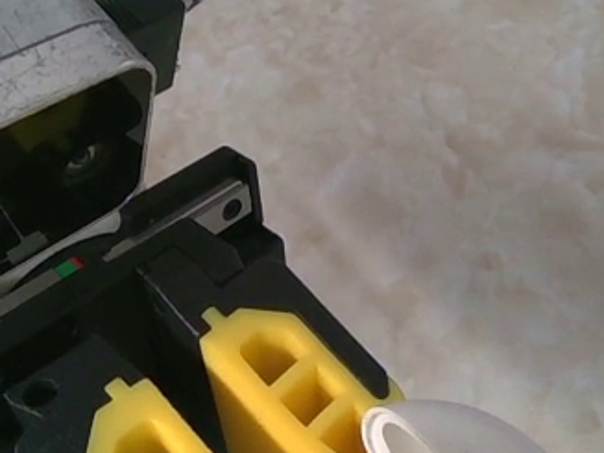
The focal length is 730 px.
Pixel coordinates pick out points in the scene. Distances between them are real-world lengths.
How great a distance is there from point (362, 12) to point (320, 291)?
0.789 feet

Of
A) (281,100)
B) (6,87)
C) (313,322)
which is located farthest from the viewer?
(281,100)

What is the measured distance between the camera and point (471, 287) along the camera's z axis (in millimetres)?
424

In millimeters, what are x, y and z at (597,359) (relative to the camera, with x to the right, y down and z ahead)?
(158, 71, 378)

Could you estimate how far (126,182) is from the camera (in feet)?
0.430

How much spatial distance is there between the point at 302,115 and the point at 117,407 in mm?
423

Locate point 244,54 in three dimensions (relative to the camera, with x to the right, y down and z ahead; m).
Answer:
(-0.045, -0.139, 0.593)

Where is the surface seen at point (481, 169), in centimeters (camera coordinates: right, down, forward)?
(11.6, -3.7, 46.3)

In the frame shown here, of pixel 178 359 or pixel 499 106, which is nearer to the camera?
pixel 178 359

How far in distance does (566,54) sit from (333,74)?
0.168 metres

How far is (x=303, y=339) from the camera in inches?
5.78

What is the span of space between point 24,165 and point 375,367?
3.06 inches

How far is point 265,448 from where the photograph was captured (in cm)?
14.3

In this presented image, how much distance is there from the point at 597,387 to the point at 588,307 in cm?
4.6

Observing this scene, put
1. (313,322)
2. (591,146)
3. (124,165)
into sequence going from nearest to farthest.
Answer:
(124,165) → (313,322) → (591,146)

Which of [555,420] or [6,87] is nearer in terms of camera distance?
[6,87]

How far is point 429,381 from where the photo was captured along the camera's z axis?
40.4 centimetres

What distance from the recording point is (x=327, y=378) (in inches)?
5.68

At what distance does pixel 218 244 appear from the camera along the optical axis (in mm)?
160

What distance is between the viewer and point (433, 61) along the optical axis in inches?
20.53

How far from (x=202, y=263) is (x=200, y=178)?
29 mm

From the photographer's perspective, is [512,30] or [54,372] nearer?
[54,372]

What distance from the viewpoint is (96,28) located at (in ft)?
0.349
